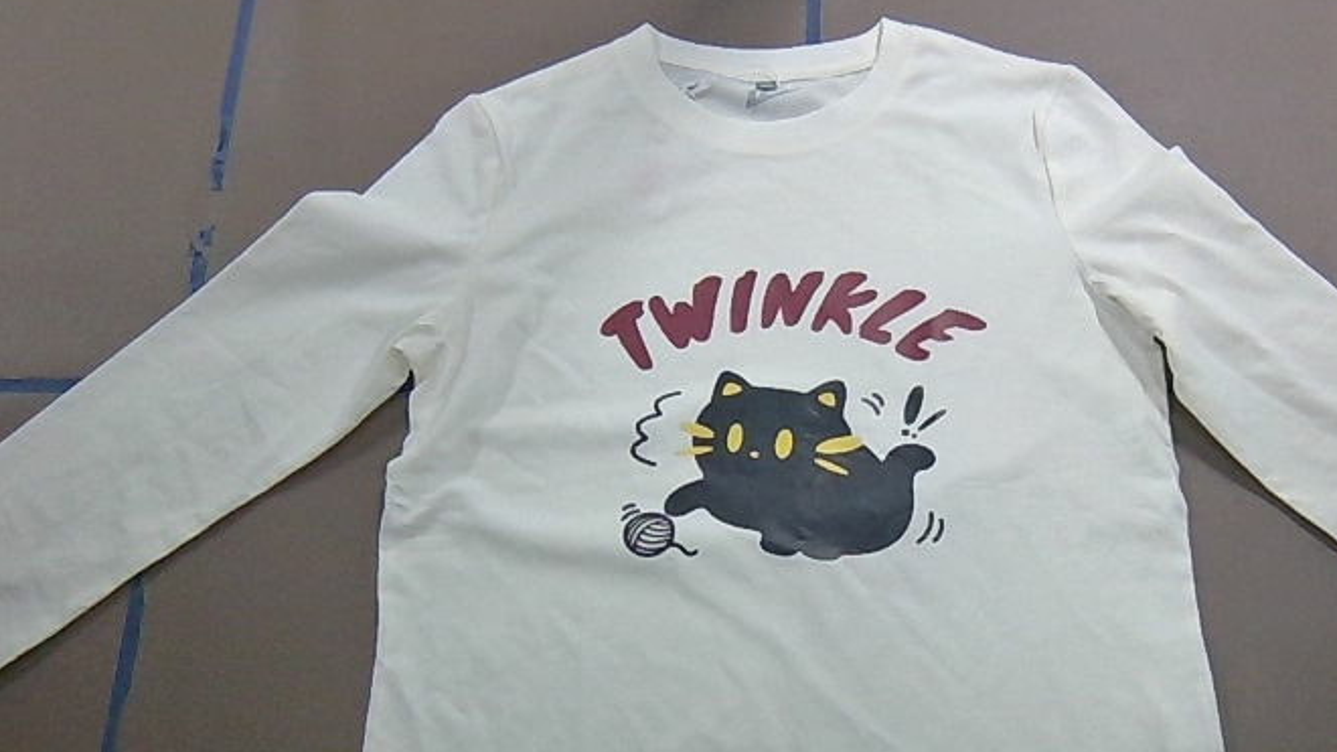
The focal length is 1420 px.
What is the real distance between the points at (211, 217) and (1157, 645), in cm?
67.2
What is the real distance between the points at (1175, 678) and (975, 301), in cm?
27.5
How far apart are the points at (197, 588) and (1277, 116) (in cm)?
77.0
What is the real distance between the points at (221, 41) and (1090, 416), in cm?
65.8
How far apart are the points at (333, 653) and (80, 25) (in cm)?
51.4
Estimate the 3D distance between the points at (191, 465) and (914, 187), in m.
0.49
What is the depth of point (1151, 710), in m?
0.82
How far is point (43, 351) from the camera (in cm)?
90.1
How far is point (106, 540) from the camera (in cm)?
85.2
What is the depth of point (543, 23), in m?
1.00
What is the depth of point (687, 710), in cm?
82.5
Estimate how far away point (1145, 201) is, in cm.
93.2
